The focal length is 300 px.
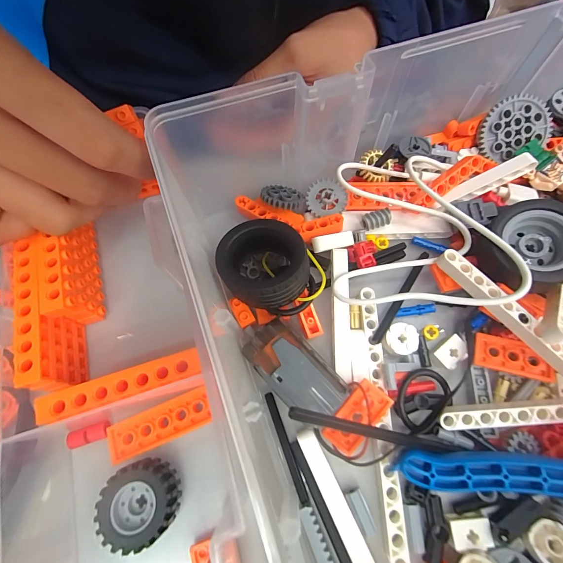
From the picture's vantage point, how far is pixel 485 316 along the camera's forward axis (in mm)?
146

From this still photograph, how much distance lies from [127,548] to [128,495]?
1.7 centimetres

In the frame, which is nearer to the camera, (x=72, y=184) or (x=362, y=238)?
(x=72, y=184)

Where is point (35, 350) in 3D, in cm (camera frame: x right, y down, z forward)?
(-10.2, 2.9, 13.2)

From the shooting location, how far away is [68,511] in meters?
0.139

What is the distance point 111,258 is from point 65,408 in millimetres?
87

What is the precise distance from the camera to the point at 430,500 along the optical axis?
0.419 ft

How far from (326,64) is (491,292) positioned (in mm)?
174

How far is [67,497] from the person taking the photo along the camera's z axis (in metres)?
0.140

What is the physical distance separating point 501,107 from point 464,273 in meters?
0.109

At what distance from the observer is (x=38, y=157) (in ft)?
0.396

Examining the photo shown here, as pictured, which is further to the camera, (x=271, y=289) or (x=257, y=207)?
(x=257, y=207)

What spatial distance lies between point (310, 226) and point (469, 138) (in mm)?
116

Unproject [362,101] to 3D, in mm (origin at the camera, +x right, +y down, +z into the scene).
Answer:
(42, -91, 152)

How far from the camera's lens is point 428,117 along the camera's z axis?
19.4 centimetres

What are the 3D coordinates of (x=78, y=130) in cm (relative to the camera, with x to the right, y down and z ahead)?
(-6.9, -5.1, 10.6)

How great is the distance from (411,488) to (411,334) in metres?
0.065

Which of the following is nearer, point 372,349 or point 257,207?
point 372,349

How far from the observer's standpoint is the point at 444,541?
122 mm

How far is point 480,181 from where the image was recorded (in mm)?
158

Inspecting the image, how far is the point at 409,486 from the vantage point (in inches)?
5.18
